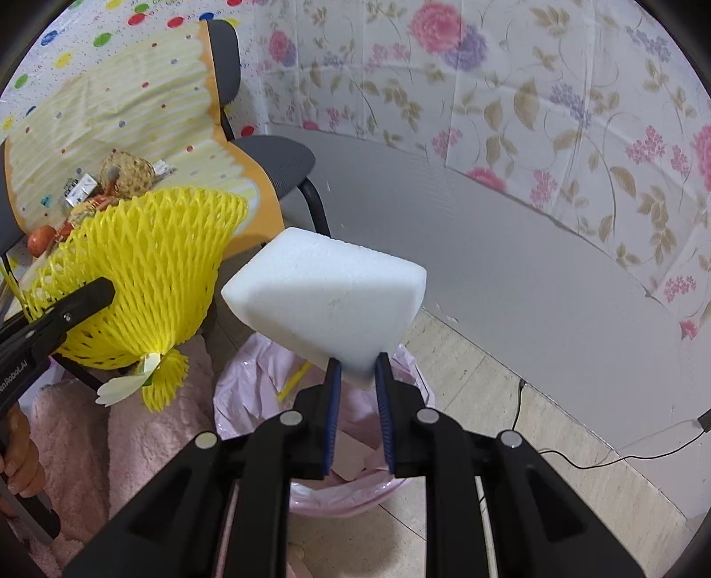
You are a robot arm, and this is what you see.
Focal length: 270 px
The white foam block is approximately 68 millimetres in width.
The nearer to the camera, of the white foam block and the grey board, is the white foam block.
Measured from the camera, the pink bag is 345 millimetres away.
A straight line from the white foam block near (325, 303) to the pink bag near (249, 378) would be 271 millimetres long.
